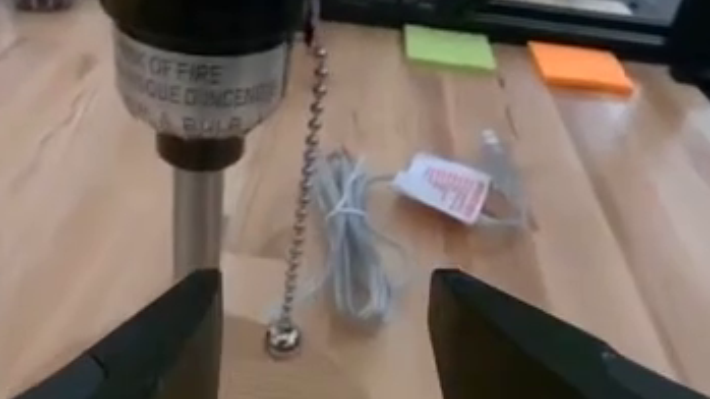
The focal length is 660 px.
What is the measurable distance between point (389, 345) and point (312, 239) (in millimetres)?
73

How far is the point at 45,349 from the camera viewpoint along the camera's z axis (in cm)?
26.1

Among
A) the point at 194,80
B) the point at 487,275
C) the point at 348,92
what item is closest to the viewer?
the point at 194,80

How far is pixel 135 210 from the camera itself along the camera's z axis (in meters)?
0.339

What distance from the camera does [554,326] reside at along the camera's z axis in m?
0.085

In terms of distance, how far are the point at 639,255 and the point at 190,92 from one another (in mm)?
314

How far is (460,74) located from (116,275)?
32.7cm

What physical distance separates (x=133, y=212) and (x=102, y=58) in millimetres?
191

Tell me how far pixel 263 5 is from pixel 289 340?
18.7 centimetres

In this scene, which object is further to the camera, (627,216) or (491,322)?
(627,216)

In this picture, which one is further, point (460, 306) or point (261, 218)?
point (261, 218)

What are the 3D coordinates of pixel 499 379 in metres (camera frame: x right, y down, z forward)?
(0.017, 0.022, 0.083)

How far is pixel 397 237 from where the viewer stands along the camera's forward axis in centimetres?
35.4

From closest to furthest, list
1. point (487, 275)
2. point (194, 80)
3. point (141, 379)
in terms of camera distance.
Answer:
point (141, 379), point (194, 80), point (487, 275)

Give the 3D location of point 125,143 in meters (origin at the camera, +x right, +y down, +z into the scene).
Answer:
(-0.141, -0.034, 0.388)

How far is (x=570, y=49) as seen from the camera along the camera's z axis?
58.0 centimetres

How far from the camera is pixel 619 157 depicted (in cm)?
45.7

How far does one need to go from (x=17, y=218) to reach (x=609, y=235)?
31.9 centimetres

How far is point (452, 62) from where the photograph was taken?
0.530 m

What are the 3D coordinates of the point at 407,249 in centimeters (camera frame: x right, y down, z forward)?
(2.6, 2.6, 34.8)

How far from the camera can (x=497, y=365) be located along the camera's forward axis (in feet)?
0.272

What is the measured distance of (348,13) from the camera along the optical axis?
22.71 inches

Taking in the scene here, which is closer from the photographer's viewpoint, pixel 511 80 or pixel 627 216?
pixel 627 216
